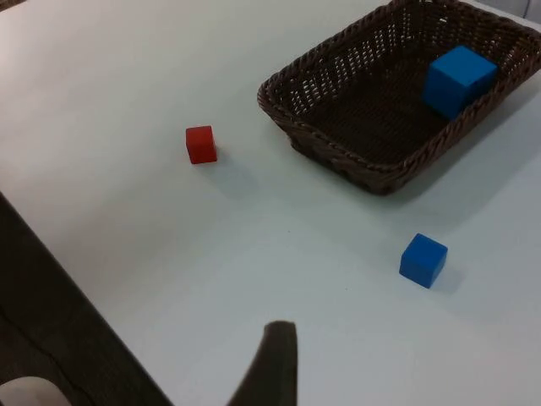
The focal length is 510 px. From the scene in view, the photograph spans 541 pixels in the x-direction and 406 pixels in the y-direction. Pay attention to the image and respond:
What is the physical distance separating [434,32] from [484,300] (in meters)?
0.38

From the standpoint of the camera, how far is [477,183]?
1.773 feet

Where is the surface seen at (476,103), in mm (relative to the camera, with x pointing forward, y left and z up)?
(517, -206, 113)

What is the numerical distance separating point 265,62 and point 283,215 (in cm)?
27.8

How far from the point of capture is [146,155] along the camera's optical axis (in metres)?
0.60

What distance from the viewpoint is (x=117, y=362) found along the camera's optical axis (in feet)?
4.22

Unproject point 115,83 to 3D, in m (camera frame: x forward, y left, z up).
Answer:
(0.701, 0.208, 0.181)

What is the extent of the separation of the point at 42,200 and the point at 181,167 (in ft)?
0.50

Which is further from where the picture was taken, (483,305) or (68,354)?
(68,354)

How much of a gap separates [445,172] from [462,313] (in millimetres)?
170

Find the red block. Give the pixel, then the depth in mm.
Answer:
[200,145], 572 mm

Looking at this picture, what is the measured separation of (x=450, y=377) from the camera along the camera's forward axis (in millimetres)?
409

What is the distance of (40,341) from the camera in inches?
52.93

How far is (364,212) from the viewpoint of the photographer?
1.723 ft

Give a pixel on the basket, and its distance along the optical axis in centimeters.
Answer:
(338, 153), 49.2 centimeters

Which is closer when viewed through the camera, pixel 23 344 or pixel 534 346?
pixel 534 346

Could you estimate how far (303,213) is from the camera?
0.53 meters

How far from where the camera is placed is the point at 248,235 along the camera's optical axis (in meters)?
0.52

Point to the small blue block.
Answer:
(423,259)

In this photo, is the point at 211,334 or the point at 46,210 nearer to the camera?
the point at 211,334
